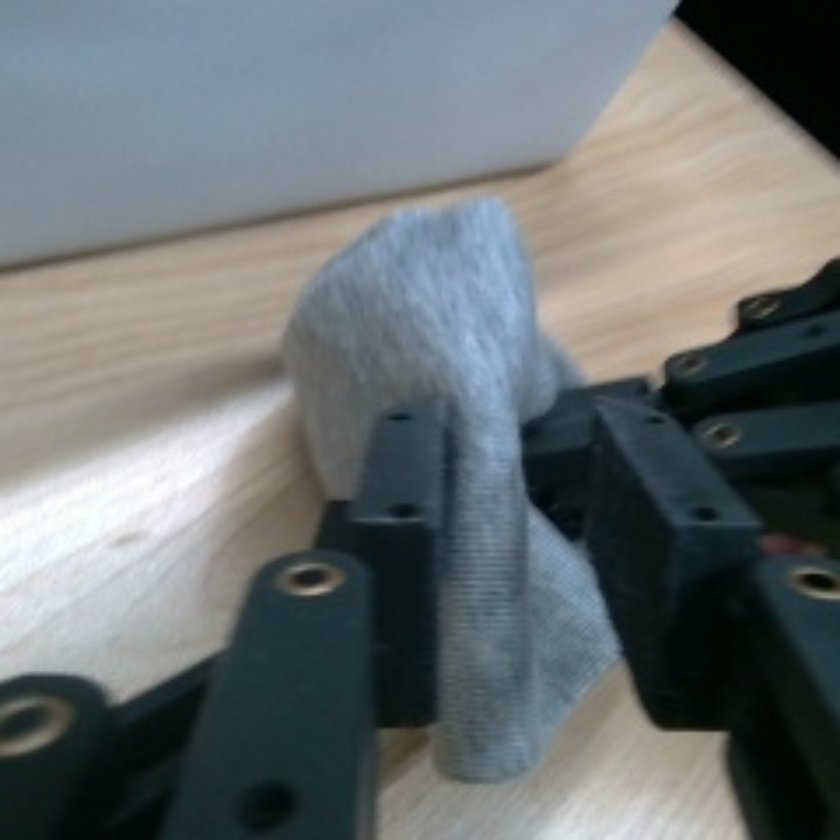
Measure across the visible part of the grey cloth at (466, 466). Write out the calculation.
True size ≈ 7.1 cm
Opposite edges: (371, 231), (566, 714)
Size in pixels = sqrt((566 - 371)^2 + (714 - 231)^2) = 521 px
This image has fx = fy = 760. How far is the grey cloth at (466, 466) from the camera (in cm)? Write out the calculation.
Depth = focal length * true size / size in pixels = 760 * 7.1 / 521 = 10.4 cm
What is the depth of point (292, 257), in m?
0.182
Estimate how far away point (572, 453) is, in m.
0.109
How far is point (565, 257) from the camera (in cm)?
23.7
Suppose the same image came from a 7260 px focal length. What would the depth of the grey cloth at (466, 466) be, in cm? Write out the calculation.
Depth = focal length * true size / size in pixels = 7260 * 7.1 / 521 = 98.9 cm
